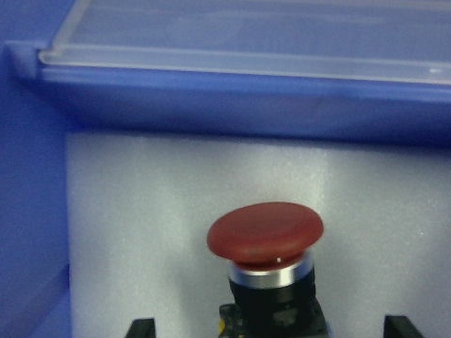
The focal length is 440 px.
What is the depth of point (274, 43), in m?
0.126
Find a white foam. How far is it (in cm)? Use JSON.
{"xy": [420, 243], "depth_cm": 16.9}
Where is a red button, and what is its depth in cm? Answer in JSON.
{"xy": [262, 235], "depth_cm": 14.5}
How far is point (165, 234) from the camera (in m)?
0.172
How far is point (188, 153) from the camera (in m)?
0.165
